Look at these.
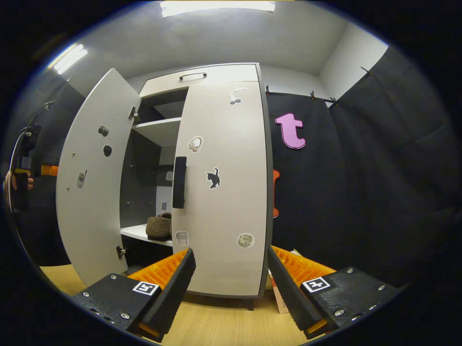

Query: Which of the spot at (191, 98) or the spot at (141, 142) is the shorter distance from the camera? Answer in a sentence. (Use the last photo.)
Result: That would be the spot at (191, 98).
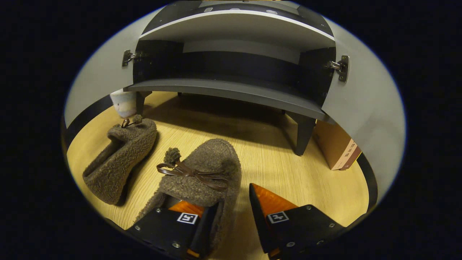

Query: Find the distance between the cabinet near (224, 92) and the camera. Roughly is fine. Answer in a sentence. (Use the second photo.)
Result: It's about 7 inches away.
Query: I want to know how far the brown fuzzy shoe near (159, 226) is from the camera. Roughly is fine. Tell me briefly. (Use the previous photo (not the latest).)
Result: 17 inches from the camera.
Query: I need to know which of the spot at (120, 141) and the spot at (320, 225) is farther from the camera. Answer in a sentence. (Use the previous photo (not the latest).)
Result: My answer is the spot at (320, 225).
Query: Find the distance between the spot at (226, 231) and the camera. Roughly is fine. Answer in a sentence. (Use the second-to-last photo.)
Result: It's about 14 inches away.
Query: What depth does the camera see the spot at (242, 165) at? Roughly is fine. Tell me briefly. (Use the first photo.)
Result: 16 inches, roughly.
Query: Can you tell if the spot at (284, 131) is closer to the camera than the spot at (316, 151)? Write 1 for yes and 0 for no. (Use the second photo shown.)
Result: 0
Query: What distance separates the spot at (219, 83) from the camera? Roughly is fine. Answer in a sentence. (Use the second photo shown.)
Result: It's roughly 8 inches from the lens.
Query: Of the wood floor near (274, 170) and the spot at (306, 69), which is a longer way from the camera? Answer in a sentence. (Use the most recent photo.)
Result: I'd go with the spot at (306, 69).
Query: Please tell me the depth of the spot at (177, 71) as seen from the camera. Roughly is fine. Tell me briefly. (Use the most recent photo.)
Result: About 15 inches.
